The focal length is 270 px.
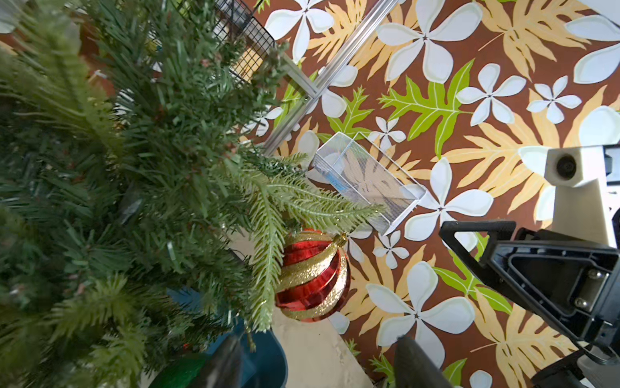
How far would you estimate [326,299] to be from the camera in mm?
212

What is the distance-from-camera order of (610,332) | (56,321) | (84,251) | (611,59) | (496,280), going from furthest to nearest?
(611,59) → (496,280) → (610,332) → (84,251) → (56,321)

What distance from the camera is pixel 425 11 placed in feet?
2.459

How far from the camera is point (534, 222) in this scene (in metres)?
0.611

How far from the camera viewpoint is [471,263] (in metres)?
0.262

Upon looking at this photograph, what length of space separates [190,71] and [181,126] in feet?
0.085

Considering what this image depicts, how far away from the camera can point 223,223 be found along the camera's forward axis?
0.449 ft

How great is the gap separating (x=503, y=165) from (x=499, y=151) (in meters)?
0.033

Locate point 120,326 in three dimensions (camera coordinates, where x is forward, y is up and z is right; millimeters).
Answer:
(148, -68, -103)

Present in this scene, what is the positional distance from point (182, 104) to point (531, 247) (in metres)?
0.244

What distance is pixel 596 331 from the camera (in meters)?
0.180

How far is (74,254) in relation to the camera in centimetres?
13.4

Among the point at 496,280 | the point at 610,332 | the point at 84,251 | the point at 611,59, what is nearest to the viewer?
the point at 84,251

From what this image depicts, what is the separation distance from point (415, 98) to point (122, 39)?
73.6 cm

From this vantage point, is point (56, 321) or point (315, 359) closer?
point (56, 321)

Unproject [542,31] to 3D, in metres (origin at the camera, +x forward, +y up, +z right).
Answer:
(0.627, 0.363, 0.554)

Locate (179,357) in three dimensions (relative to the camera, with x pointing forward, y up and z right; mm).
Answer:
(185, -105, -89)

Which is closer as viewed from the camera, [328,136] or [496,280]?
[496,280]

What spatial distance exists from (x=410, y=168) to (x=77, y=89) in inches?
28.99

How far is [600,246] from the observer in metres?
0.182

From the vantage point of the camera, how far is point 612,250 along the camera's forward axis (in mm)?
176

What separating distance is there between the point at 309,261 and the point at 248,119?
113 mm
